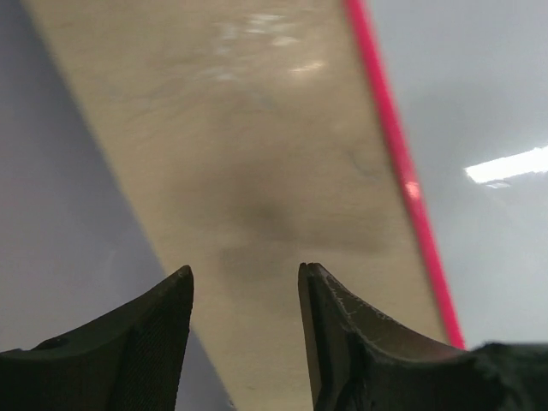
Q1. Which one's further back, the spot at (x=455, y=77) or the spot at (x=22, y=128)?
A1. spot at (x=22, y=128)

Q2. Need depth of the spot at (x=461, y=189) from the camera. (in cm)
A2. 13.9

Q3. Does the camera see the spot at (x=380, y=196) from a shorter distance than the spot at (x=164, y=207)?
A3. yes

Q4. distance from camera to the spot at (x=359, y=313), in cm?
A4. 9.6

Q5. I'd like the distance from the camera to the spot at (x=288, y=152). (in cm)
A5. 14.7

